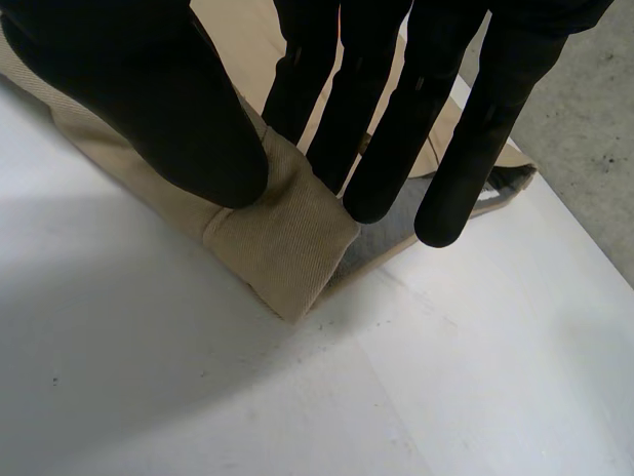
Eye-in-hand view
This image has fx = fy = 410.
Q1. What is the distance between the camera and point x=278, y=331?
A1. Approx. 144 mm

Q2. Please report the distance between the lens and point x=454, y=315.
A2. Approx. 216 mm

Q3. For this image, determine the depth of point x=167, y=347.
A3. Approx. 118 mm

